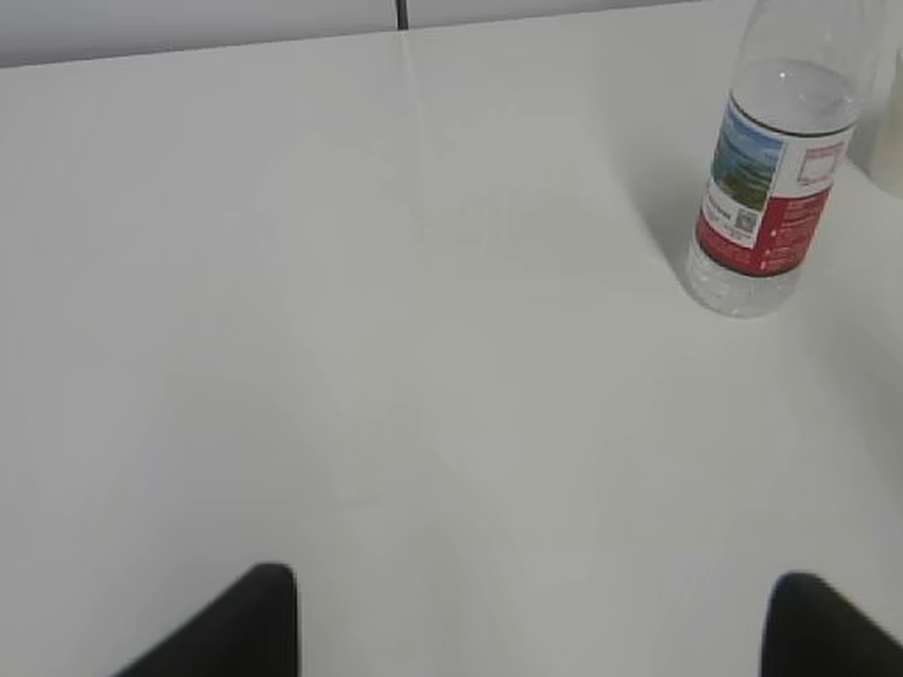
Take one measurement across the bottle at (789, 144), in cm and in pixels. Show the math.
True span ≈ 5.7 cm
Opposite edges: (722, 128), (842, 158)
Span in the image = √((842 - 722)² + (158 - 128)²) = 124 px
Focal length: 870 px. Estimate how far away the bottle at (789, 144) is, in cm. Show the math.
Distance = focal length × true span / span in the image = 870 × 5.7 / 124 = 40.0 cm
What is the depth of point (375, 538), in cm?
38.2
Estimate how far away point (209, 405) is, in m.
0.428
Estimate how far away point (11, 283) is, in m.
0.482
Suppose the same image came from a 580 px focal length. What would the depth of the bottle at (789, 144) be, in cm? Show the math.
Distance = focal length × true span / span in the image = 580 × 5.7 / 124 = 26.7 cm
